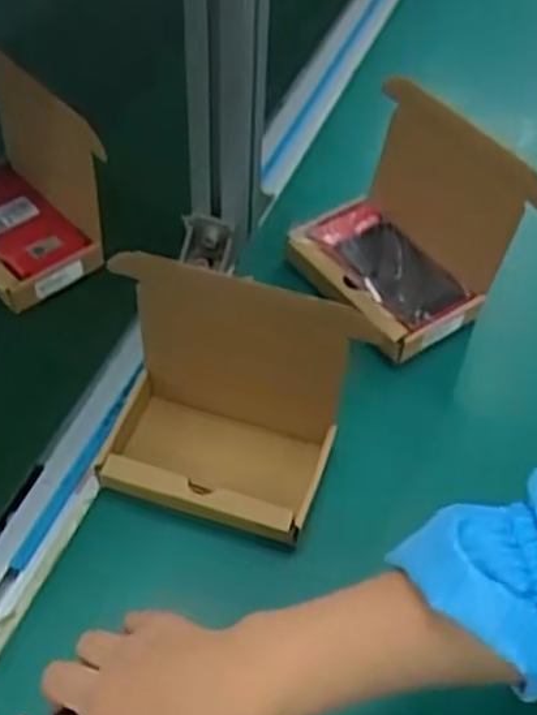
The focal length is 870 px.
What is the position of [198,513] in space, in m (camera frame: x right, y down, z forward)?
(-0.043, 0.096, 0.533)

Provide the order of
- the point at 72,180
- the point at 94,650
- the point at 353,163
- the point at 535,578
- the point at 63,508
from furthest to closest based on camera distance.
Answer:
the point at 353,163 > the point at 72,180 > the point at 63,508 > the point at 94,650 > the point at 535,578

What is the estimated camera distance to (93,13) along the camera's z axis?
599 millimetres

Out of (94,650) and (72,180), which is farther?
(72,180)

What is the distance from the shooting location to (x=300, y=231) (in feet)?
2.23

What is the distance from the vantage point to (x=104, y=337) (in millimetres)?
685

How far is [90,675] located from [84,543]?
0.429 ft

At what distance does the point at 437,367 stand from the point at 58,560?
32.0 centimetres

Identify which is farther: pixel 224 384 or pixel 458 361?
pixel 458 361

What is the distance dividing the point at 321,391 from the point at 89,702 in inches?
9.26

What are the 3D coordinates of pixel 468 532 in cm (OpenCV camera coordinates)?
(8.2, 7.2, 35.9)

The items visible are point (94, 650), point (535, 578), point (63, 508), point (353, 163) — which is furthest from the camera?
point (353, 163)

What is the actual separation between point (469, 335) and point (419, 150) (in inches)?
6.12

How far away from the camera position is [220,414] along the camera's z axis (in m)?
0.59

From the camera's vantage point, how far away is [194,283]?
0.51 m

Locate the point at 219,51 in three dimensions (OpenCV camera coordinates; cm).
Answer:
(-2.9, -18.4, 52.8)

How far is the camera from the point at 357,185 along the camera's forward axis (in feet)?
3.02

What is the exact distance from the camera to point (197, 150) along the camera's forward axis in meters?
0.62

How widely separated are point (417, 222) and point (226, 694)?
16.50 inches

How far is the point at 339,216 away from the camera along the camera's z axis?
2.335 ft

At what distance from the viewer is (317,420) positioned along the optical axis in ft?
1.87

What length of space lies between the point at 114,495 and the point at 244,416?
0.10 meters

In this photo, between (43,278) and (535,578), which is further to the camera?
(43,278)
